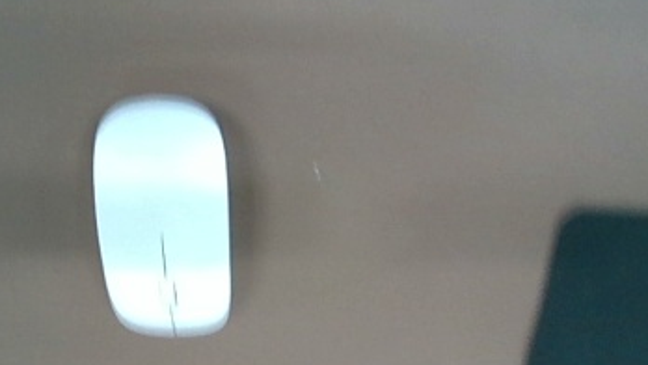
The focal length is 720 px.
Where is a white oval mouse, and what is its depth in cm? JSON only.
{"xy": [161, 175], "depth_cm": 31.8}
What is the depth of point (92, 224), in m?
0.343
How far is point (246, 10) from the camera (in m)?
0.299
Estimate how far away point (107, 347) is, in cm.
37.4
